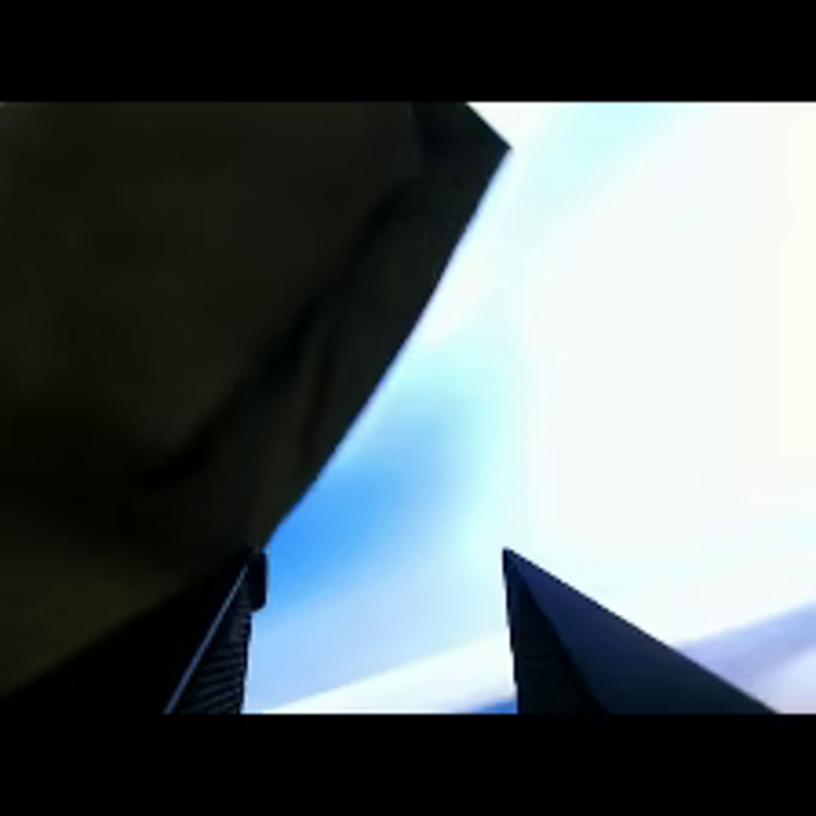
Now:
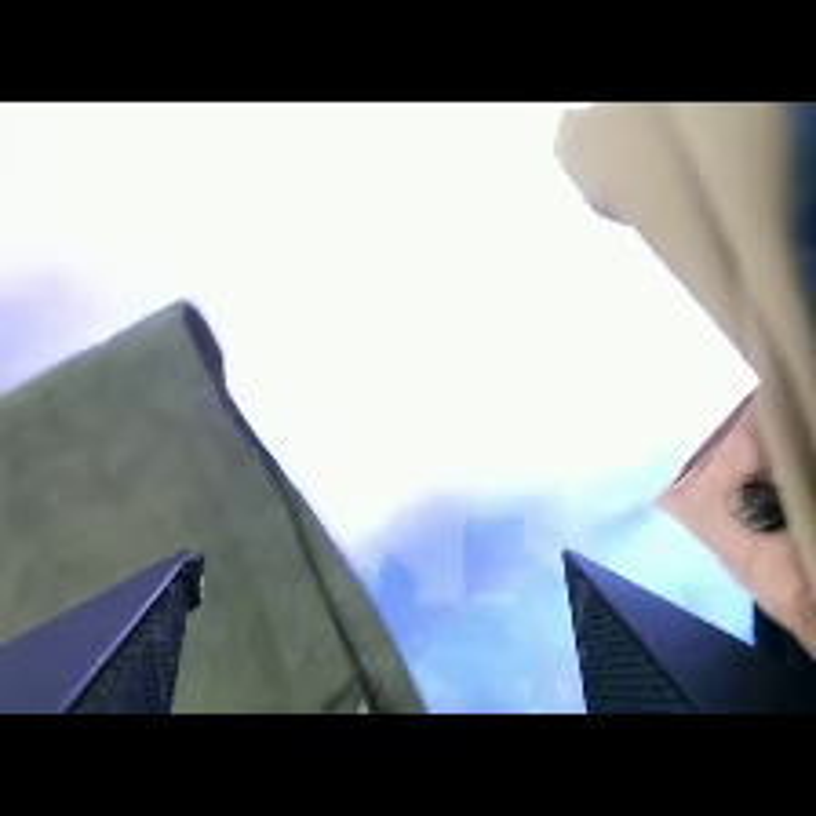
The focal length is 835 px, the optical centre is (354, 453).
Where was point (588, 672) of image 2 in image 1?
on the gripper
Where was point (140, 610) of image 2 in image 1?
on the gripper
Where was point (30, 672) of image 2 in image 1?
on the gripper
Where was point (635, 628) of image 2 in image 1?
on the gripper
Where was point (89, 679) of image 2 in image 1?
on the gripper
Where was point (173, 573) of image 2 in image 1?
on the gripper
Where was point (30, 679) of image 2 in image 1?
on the gripper
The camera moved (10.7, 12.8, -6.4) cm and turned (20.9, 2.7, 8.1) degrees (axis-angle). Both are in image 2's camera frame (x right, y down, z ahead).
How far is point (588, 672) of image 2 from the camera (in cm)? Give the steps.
In image 1: it moves with the camera, so can't triangulate
Depth ≈ 15.4 cm
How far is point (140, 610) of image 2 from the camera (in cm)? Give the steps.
In image 1: it moves with the camera, so can't triangulate
Depth ≈ 13.6 cm
